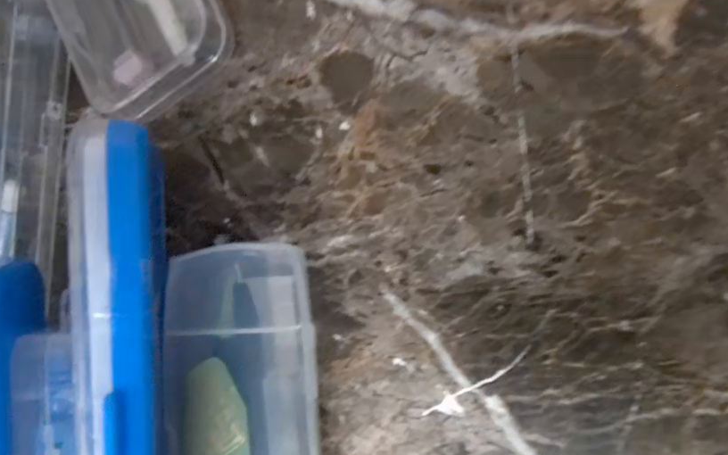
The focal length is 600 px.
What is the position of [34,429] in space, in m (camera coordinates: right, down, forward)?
(-0.084, 0.050, 0.164)

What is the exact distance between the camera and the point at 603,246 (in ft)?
0.481

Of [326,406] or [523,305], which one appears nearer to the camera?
[523,305]

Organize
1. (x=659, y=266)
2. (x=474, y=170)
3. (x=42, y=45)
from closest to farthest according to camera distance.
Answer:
(x=659, y=266), (x=474, y=170), (x=42, y=45)

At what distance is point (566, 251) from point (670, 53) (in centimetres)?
5.1

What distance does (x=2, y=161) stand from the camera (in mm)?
217

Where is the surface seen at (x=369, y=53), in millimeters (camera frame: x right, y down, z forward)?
(3, -44, 176)

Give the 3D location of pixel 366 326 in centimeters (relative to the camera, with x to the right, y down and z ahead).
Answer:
(0.2, 2.7, 17.2)

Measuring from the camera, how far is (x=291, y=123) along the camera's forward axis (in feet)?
0.606

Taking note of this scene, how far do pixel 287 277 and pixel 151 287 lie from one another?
0.034 meters

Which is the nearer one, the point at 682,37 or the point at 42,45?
the point at 682,37

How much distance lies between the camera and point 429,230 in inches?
6.52

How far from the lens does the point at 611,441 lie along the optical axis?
0.142 metres

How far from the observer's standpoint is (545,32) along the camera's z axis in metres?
0.156

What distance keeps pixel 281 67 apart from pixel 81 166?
0.061m

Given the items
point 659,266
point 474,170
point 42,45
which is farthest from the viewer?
point 42,45

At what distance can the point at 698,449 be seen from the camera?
134 mm

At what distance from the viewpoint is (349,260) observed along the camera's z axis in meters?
0.175

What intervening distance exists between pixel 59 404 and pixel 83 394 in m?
0.018

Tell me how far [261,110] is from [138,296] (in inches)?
2.54

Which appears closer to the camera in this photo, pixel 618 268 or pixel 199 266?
pixel 618 268

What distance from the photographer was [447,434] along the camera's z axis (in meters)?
0.160

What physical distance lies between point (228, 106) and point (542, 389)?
4.77 inches
